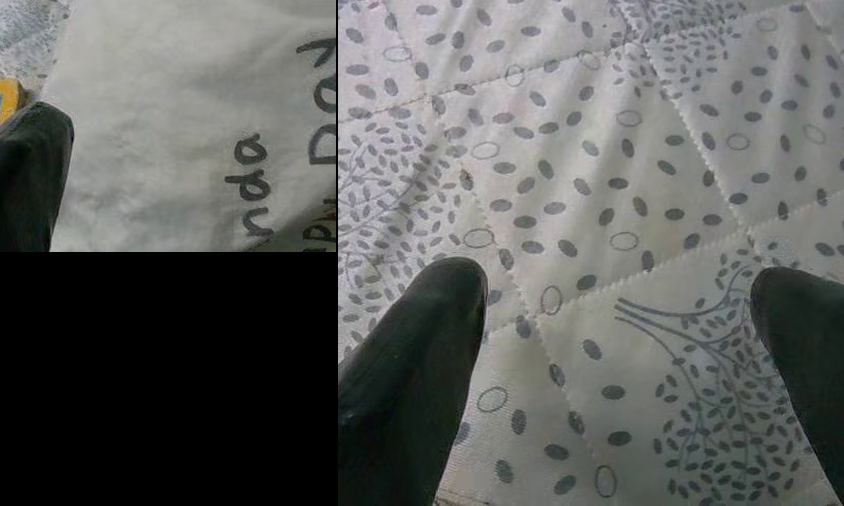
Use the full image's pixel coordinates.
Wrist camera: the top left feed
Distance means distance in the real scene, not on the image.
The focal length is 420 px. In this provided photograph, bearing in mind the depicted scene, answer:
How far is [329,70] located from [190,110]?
71 mm

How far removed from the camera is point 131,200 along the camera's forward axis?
9.37 inches

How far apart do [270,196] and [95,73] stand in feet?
0.409

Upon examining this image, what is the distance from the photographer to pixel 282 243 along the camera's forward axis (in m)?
0.230

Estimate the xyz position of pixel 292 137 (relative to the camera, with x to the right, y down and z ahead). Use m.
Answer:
(0.059, 0.005, 0.199)

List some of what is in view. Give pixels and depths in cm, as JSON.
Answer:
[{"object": "pillow", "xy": [257, 20], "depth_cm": 20.2}]

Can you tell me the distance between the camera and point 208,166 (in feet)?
0.712

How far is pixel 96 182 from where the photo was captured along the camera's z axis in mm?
250

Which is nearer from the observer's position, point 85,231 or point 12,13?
point 85,231

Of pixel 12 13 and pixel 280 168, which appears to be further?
pixel 12 13

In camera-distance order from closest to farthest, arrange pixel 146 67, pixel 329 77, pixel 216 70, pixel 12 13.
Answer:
1. pixel 329 77
2. pixel 216 70
3. pixel 146 67
4. pixel 12 13

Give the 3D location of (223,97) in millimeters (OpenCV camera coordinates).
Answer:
(28, -15, 209)

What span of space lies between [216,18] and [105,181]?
112 mm

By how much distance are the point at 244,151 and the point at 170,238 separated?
65 mm

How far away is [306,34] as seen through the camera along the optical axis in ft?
0.617

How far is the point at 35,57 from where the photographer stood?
0.413m

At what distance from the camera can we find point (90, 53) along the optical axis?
0.854 feet

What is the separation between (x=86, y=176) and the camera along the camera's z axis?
0.253 metres
